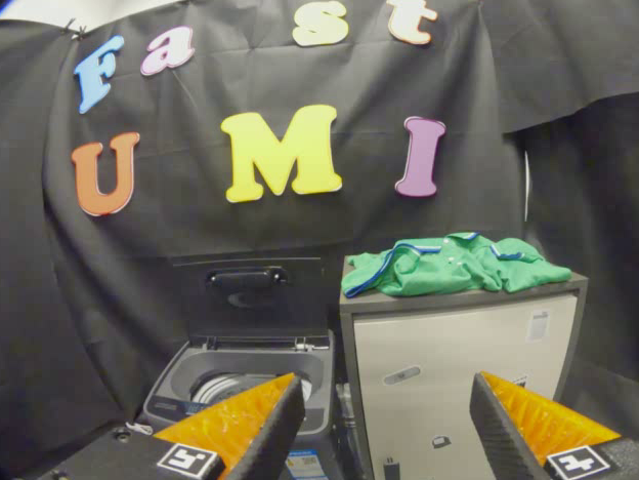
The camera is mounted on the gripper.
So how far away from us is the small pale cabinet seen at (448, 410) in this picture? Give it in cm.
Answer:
42.1 centimetres.
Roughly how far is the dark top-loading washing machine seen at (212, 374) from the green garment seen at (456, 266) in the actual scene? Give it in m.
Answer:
0.642 metres.
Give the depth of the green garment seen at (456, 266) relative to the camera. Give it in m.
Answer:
0.446 metres.
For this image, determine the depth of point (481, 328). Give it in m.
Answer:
0.395 metres.
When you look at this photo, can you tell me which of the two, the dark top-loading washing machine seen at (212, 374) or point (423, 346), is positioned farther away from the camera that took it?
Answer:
The dark top-loading washing machine seen at (212, 374).
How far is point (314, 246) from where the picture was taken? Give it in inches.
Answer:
40.6 inches.
